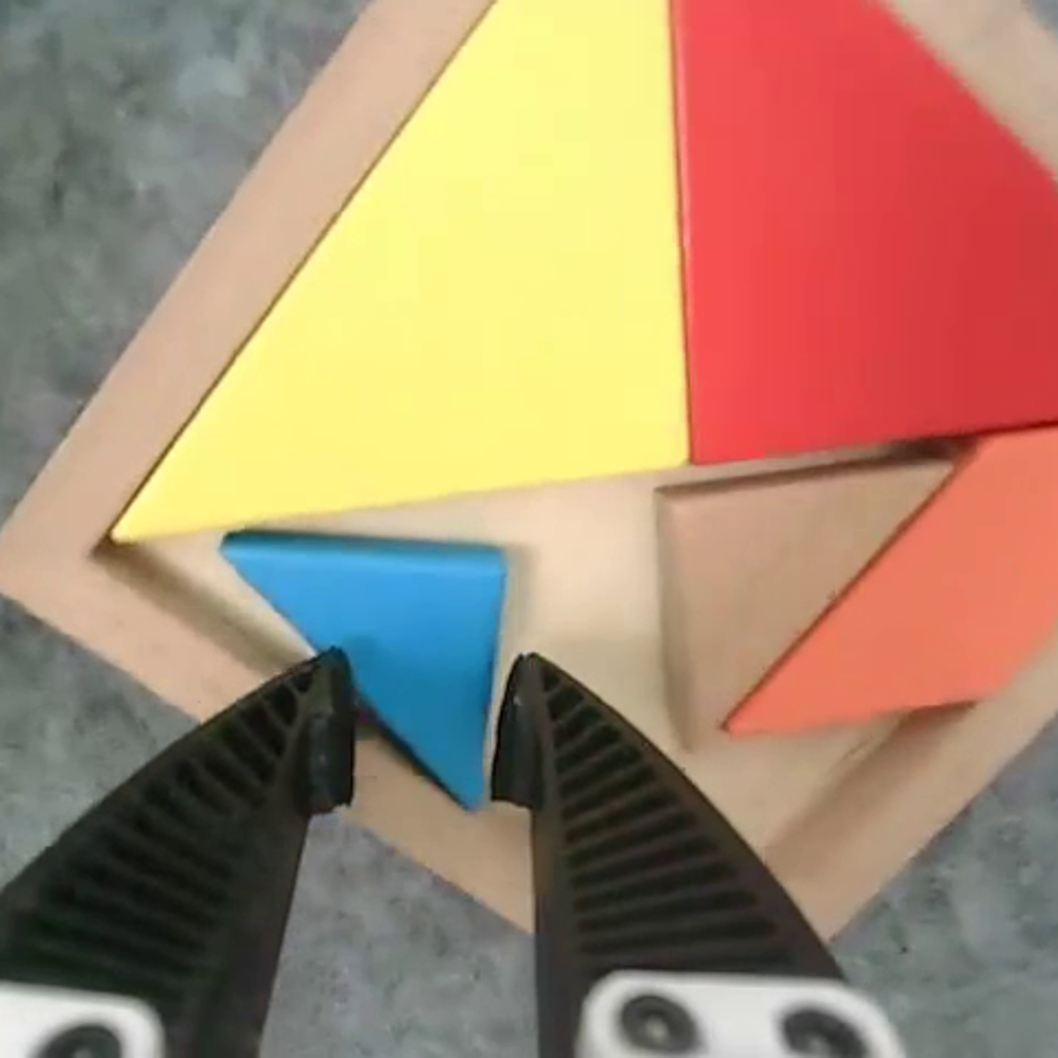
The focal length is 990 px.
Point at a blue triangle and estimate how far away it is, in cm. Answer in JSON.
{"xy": [408, 607], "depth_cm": 12.1}
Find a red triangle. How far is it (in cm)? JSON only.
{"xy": [900, 281], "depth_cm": 11.2}
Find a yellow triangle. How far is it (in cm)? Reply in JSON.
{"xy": [472, 336], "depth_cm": 11.2}
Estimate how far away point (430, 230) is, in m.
0.109
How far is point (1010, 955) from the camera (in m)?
0.152
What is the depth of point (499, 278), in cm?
11.0
